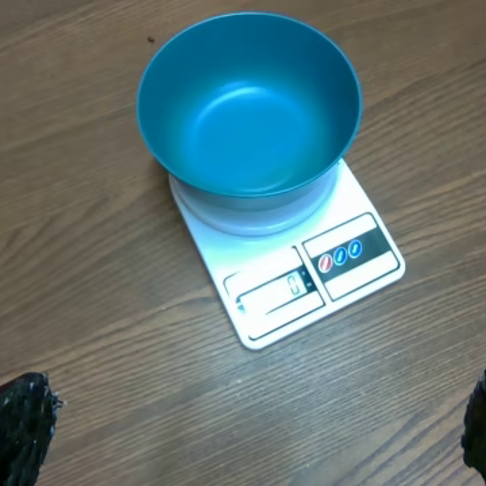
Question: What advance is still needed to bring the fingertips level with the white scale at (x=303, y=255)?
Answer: ~25.4 cm

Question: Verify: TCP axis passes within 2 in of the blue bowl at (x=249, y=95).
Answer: yes

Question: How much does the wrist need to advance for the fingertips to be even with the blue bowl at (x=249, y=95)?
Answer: ~34.5 cm

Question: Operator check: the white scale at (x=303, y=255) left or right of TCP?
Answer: right

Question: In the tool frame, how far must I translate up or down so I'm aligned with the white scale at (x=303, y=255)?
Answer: down 9.8 cm

